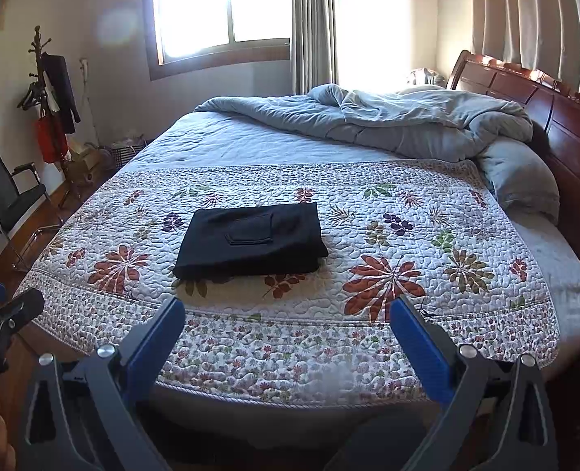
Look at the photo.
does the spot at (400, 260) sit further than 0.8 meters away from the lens no
